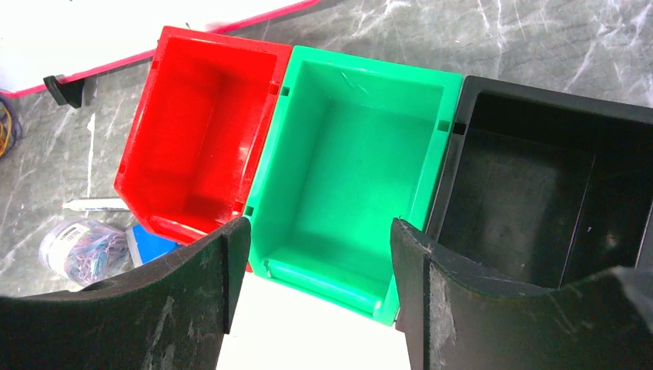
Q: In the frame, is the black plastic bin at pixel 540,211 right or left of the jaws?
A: right
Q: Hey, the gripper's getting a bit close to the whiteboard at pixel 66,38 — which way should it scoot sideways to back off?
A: right
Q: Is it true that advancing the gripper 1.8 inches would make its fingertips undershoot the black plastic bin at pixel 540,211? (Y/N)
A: Y
